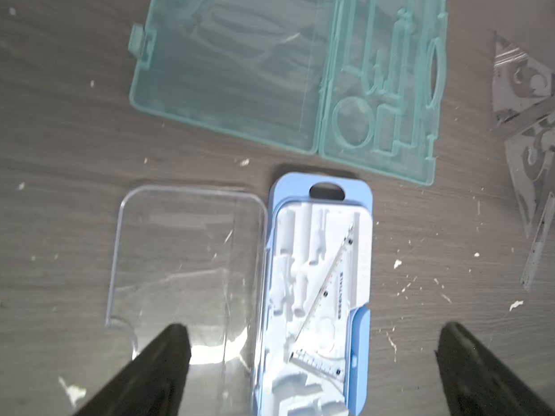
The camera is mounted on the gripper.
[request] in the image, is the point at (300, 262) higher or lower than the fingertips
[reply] Higher
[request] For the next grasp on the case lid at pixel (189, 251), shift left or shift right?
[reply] Left
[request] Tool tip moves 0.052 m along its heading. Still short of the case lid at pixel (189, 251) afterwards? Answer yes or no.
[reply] Yes
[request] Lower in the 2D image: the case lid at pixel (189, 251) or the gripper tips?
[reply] The gripper tips
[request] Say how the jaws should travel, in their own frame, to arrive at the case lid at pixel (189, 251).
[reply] 0.087 m to the left, 0.063 m down, 0.114 m forward
